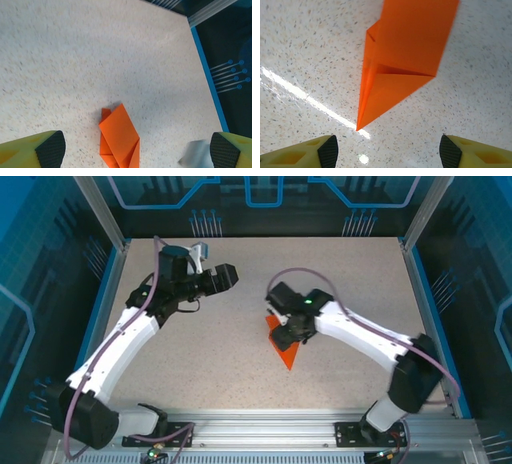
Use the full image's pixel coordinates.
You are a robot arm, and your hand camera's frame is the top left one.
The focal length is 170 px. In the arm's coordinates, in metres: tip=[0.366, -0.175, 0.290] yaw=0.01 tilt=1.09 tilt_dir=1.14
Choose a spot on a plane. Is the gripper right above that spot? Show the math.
Plane: pixel (120, 141)
Spot straight below the gripper: (32, 152)
Error right in the image ≈ 0.162 m
Error up in the image ≈ 0.027 m
Image right, in the arm's axes = (cos(yaw), sin(yaw)) = (cos(0.01), sin(0.01)) = (1.000, 0.010)
Image up, in the arm's axes = (-sin(yaw), cos(yaw)) = (-0.010, 1.000)
Move = error right × image right + error up × image up = 0.162 × (1.000, 0.010) + 0.027 × (-0.010, 1.000) = (0.162, 0.029) m
Target = tip + move = (0.366, -0.175) + (0.162, 0.029) = (0.528, -0.146) m
Length of the move = √(0.162² + 0.029²) = 0.165 m
Lined up (within 0.02 m)? 0.165 ≥ 0.02, so no
